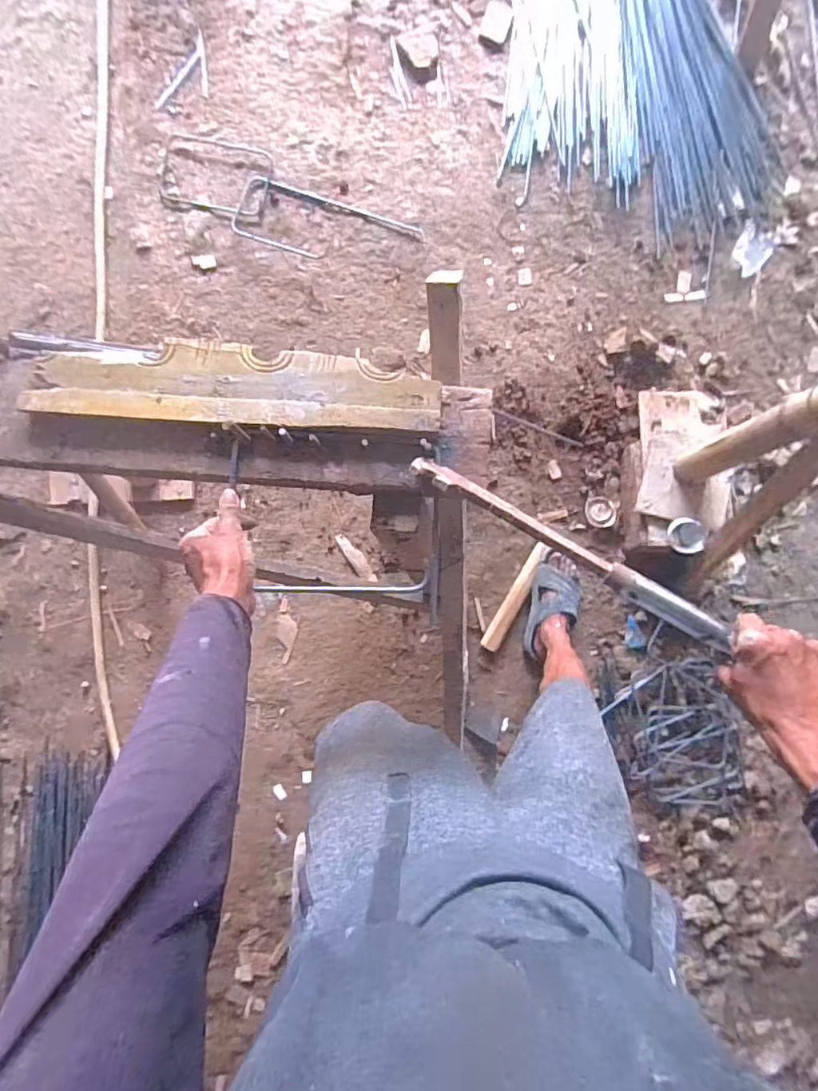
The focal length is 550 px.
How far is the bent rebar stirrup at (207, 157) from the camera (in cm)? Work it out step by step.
Edge pixels: (163, 154), (273, 175)
Actual span ≈ 27.2 cm
Span in the image = √((273 − 163)² + (175 − 154)²) = 112 px
Distance = focal length × actual span / span in the image = 550 × 27.2 / 112 = 133.6 cm
